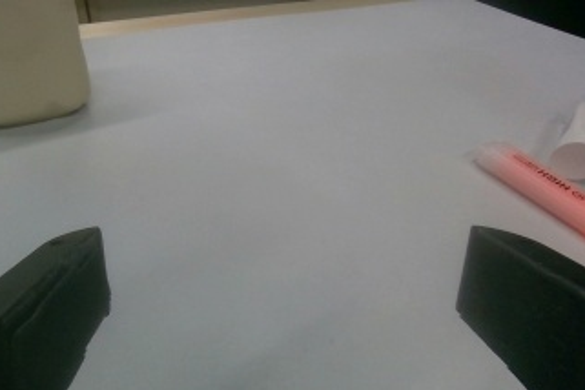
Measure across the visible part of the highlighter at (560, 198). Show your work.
Actual size ~ 2.2 cm
Edge pixels: (551, 213), (571, 183)
Size in pixels = sqrt((571 - 551)**2 + (213 - 183)**2) = 36 px
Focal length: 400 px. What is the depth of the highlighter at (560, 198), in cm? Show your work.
Distance from the camera = focal length * actual size / size in pixels = 400 * 2.2 / 36 = 24.4 cm
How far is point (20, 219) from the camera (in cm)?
20.6
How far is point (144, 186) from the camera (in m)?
0.231
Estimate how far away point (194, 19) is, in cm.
49.4
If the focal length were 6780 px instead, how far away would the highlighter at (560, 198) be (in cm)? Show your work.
Distance from the camera = focal length * actual size / size in pixels = 6780 * 2.2 / 36 = 414.3 cm
